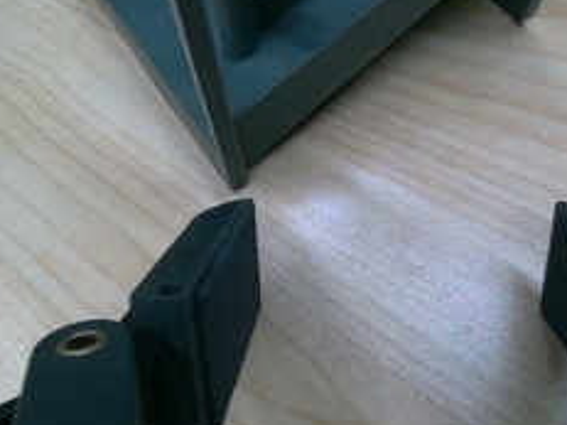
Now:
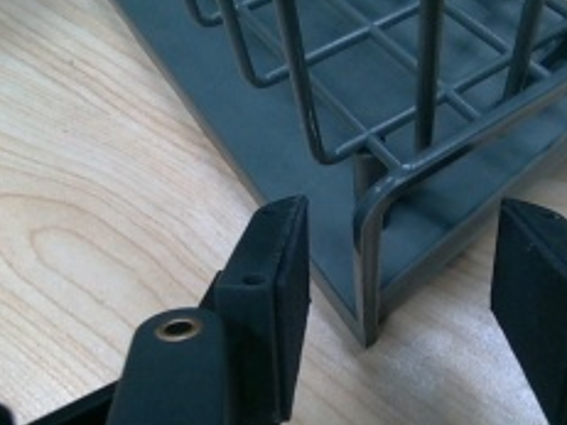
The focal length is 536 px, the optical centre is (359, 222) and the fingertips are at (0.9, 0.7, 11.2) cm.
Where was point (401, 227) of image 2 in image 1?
[268, 54]
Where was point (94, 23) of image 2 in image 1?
out of view
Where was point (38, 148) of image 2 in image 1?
out of view
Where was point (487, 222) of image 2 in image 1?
[361, 55]
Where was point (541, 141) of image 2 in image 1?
out of view
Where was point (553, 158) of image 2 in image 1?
out of view
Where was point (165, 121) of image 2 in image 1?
out of view
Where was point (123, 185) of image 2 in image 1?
out of view
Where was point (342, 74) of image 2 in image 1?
out of view
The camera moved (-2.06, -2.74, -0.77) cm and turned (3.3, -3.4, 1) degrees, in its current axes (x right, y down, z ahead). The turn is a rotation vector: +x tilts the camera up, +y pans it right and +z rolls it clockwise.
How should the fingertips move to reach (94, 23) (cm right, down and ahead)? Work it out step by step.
In image 1: out of view, so can't triangulate
Depth by eye ≈ 20.6 cm
Right of the camera ≈ -10.3 cm
Down from the camera ≈ -7.8 cm
From the fingertips = (right, down, depth) − fingertips = (-10.3, -7.8, 20.6) − (0.9, 0.7, 11.2) = (-11.2, -8.5, 9.4) cm
Between the fingers? no
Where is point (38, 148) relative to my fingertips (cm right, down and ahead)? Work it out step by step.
In image 1: out of view, so can't triangulate
Depth by eye ≈ 17.1 cm
Right of the camera ≈ -10.4 cm
Down from the camera ≈ -2.4 cm
From the fingertips = (right, down, depth) − fingertips = (-10.4, -2.4, 17.1) − (0.9, 0.7, 11.2) = (-11.3, -3.1, 5.9) cm
Between the fingers? no
